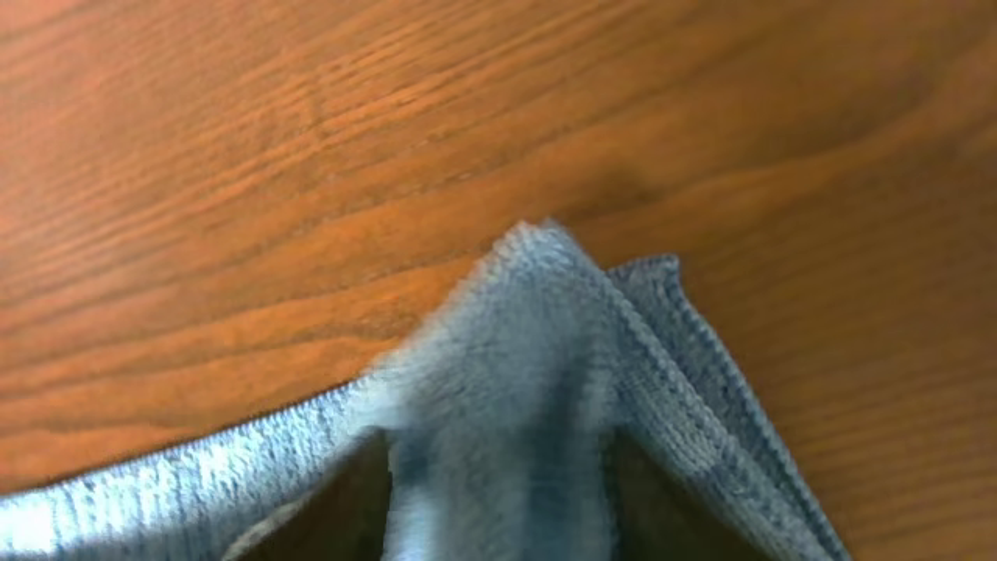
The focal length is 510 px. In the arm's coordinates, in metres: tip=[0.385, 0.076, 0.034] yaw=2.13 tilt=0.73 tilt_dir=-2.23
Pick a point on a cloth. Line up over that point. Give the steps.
Cloth: at (566, 351)
Where the gripper would land: (538, 448)
Offset right in the picture ≈ 0.008 m
Offset up in the picture ≈ 0.024 m
Picture right, in the arm's axes = (cos(yaw), sin(yaw)) = (cos(2.13), sin(2.13)) = (-0.531, 0.848)
Picture up, in the arm's axes = (-sin(yaw), cos(yaw)) = (-0.848, -0.531)
Move = offset right · picture right + offset up · picture up = 0.008 · (-0.531, 0.848) + 0.024 · (-0.848, -0.531) = (-0.025, -0.006) m
New position = tip + move = (0.385, 0.076) + (-0.025, -0.006) = (0.360, 0.070) m
Distance to move = √((-0.025)² + (-0.006)²) = 0.026 m
Already lined up (within 0.02 m)? 0.026 ≥ 0.02, so no
